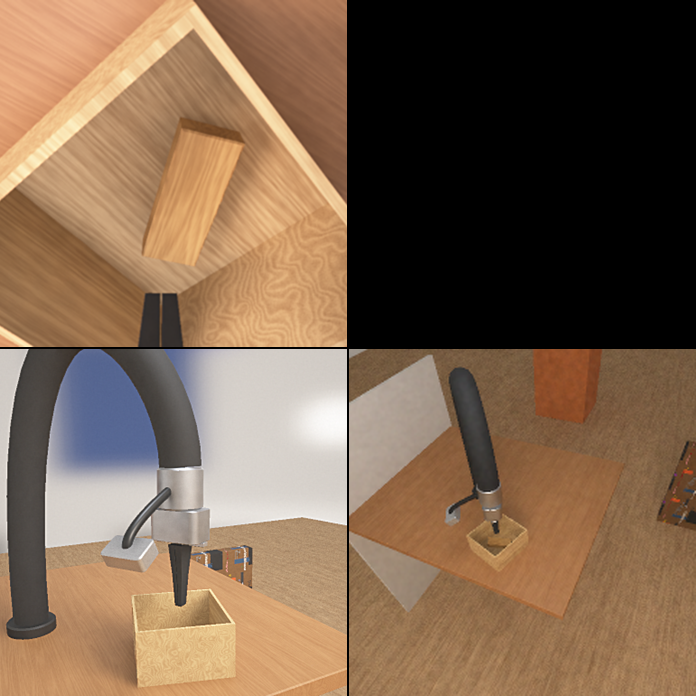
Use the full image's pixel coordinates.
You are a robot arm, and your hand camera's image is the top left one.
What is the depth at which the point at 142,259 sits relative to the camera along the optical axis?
241 mm

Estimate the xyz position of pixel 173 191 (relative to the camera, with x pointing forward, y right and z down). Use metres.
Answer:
(0.196, 0.000, 0.009)

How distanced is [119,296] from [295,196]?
4.82 inches

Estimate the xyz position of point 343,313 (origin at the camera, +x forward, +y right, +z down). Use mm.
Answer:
(171, 77, 63)

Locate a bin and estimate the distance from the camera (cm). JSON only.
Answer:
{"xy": [103, 200], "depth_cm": 21.8}

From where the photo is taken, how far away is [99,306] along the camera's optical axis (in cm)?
20.9

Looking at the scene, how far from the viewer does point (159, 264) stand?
0.799 feet

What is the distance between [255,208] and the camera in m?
0.224

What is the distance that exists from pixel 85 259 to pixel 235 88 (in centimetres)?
13.2

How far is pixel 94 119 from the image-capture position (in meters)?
0.193

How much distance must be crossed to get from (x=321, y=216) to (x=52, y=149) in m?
0.166

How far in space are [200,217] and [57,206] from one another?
3.36 inches

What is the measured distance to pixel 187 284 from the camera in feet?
0.831

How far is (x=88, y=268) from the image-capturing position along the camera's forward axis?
0.729ft

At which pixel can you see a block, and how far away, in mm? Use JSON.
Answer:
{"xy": [191, 190], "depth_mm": 196}

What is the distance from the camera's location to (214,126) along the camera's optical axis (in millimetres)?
196
